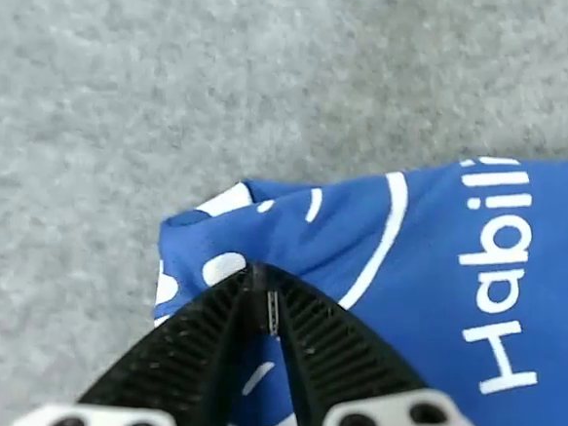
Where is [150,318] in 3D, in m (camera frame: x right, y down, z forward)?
(-0.039, 0.031, 0.130)

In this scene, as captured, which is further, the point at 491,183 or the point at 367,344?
the point at 491,183

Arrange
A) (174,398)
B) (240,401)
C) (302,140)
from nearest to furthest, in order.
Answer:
(174,398), (240,401), (302,140)

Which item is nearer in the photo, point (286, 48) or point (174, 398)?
point (174, 398)

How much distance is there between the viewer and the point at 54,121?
0.130 m

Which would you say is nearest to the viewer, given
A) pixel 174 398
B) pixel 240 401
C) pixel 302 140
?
pixel 174 398

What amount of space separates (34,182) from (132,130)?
1.22 inches

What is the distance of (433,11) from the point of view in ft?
0.494

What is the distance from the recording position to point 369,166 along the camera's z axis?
14.3 cm

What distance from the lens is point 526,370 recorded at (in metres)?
0.125

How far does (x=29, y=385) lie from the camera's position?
0.123 meters

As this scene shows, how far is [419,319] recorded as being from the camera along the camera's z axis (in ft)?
0.409

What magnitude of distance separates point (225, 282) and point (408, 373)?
0.053 meters

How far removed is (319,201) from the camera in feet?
0.412

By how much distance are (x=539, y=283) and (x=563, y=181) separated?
0.032m

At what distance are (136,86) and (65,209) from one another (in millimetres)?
42

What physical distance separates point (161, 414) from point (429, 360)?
7.6cm

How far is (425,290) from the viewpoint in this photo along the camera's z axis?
0.127 meters

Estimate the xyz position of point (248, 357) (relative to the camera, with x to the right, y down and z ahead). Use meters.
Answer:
(-0.010, 0.039, 0.121)

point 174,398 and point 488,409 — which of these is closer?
point 174,398

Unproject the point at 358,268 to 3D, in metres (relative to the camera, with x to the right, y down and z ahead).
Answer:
(0.021, 0.016, 0.127)

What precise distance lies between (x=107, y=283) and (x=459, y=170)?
10.8 centimetres

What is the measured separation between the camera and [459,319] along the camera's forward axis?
0.126 m
